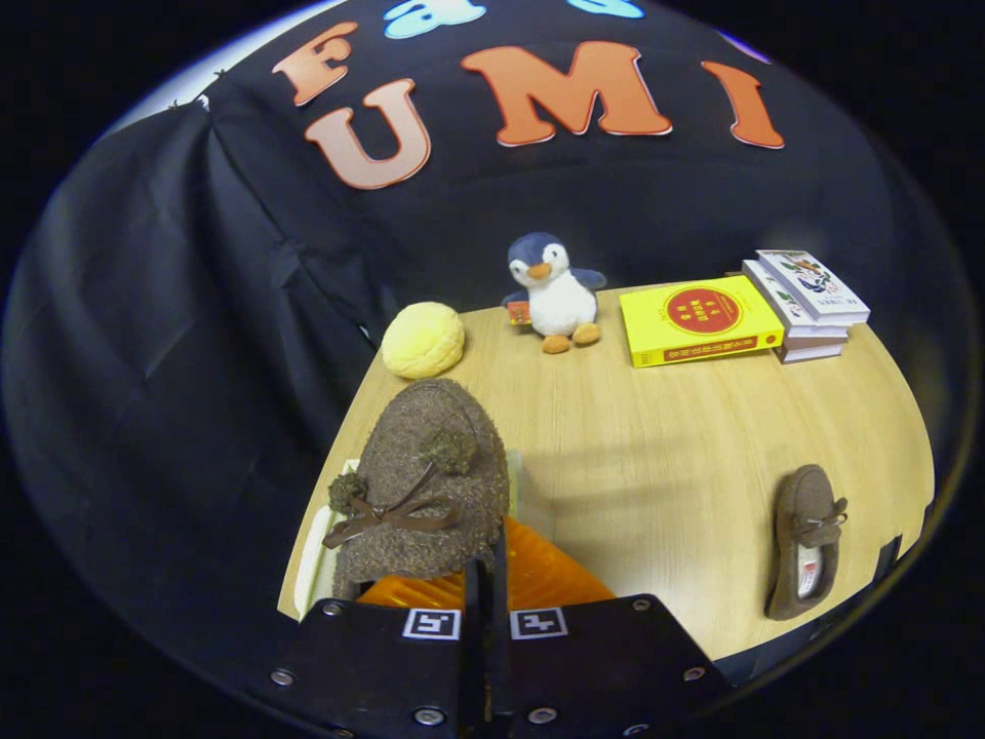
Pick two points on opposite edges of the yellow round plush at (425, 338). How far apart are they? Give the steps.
Actual size ≈ 16.0 cm
Endpoints: (380, 347), (464, 332)
Size in the image = √((464 - 380)² + (347 - 332)²) = 85 px
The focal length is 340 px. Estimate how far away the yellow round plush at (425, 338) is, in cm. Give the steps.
Depth = focal length · actual size / size in the image = 340 · 16.0 / 85 = 64.0 cm
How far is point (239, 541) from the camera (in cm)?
62.9
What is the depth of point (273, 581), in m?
0.666
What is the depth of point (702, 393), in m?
0.426
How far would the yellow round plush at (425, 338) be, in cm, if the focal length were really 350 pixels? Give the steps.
Depth = focal length · actual size / size in the image = 350 · 16.0 / 85 = 65.9 cm
